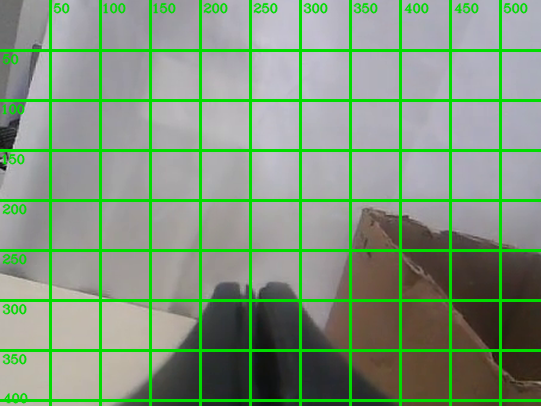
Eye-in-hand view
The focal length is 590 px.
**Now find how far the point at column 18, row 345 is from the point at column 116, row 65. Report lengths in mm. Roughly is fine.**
282

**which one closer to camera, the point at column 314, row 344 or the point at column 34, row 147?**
point at column 314, row 344

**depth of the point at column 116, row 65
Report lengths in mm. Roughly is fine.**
588

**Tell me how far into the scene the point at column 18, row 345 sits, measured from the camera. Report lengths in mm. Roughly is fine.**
532

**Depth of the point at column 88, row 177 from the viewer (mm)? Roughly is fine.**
611

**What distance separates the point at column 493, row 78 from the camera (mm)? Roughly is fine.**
639

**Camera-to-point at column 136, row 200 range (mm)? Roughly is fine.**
625

